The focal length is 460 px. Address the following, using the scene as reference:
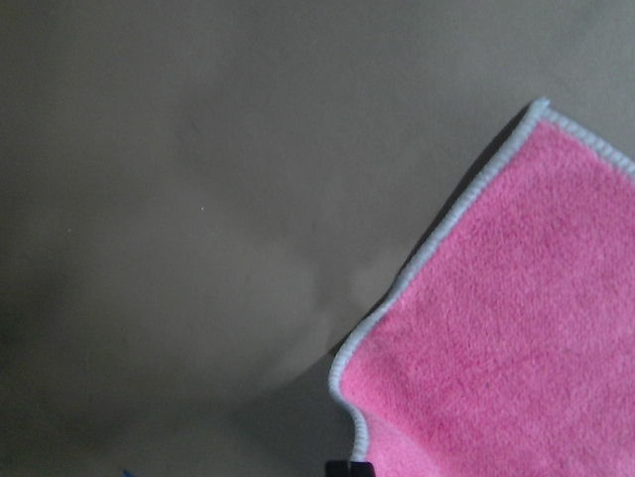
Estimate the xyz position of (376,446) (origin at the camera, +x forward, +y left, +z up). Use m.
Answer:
(0.197, -0.025, -0.087)

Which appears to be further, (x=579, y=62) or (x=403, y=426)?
(x=403, y=426)

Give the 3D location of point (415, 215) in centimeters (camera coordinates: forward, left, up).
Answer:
(20.4, -4.3, 1.2)

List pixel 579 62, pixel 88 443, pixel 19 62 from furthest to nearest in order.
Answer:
1. pixel 88 443
2. pixel 19 62
3. pixel 579 62

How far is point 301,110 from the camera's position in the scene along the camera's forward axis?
0.653ft

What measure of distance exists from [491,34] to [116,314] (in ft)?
0.69

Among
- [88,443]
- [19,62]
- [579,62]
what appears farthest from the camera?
[88,443]

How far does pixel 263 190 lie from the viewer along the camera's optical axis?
0.21m

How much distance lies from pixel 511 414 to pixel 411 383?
0.159 ft

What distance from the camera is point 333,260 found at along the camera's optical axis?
0.21 meters

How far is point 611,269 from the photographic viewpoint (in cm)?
19.7

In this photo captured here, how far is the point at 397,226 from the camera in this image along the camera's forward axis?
0.21m

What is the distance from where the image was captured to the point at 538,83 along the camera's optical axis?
0.19m

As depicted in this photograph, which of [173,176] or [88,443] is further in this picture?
[88,443]

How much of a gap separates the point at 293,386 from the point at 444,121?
141mm

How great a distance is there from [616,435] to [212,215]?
212 mm

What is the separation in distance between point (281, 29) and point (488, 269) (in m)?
0.14

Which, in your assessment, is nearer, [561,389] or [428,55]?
[428,55]

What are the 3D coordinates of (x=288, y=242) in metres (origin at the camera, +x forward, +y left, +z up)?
(0.212, 0.014, -0.001)

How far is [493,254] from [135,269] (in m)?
0.17

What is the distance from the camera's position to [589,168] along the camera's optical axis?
0.620 feet

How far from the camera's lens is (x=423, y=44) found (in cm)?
18.9

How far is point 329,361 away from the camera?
0.22 m
